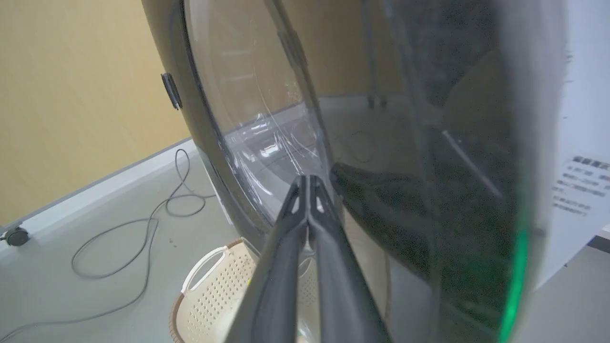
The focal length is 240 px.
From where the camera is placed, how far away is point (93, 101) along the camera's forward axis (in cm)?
80.1

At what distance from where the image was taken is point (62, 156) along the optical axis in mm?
786

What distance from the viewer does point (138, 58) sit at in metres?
0.86

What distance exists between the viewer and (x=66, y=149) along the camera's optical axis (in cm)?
78.7

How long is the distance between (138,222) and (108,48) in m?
0.62

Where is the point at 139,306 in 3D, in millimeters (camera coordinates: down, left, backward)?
(353, 427, -589)

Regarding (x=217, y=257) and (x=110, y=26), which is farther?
(x=110, y=26)

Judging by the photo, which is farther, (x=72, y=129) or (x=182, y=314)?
(x=72, y=129)

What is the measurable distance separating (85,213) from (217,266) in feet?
2.50

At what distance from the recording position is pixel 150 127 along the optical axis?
3.231 ft

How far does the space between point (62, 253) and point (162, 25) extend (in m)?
0.88

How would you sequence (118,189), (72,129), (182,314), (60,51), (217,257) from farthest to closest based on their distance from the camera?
(118,189)
(72,129)
(60,51)
(217,257)
(182,314)

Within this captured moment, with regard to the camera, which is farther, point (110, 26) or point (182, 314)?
point (110, 26)

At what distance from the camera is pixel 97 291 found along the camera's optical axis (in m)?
0.62

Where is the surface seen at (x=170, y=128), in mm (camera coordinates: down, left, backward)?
(-188, 605, -1053)

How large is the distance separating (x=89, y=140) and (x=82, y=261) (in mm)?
429

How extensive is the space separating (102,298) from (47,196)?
481 millimetres

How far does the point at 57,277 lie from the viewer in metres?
0.66

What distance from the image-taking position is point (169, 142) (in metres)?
1.07

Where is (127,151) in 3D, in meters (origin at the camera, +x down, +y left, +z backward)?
(-0.078, 0.728, -0.947)

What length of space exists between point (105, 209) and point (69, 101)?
40.9 centimetres

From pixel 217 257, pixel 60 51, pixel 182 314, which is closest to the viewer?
pixel 182 314

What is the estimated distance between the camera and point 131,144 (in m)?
0.95
